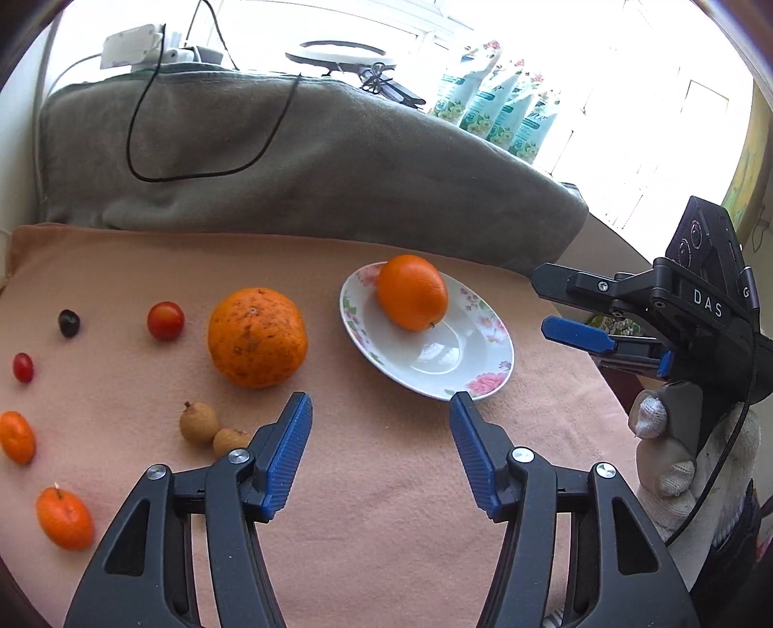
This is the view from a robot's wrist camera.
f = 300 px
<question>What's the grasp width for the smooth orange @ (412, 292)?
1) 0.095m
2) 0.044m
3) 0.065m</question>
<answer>3) 0.065m</answer>
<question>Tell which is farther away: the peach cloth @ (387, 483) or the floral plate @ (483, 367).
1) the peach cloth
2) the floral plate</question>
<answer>2) the floral plate</answer>
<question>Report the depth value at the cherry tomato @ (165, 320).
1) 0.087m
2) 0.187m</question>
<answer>2) 0.187m</answer>
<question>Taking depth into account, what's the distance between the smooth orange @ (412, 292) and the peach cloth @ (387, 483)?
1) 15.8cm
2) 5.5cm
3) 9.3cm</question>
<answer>1) 15.8cm</answer>
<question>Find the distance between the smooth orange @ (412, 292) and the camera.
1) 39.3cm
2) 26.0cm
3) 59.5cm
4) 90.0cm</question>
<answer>2) 26.0cm</answer>
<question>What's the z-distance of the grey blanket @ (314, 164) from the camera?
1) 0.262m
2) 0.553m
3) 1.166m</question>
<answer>1) 0.262m</answer>
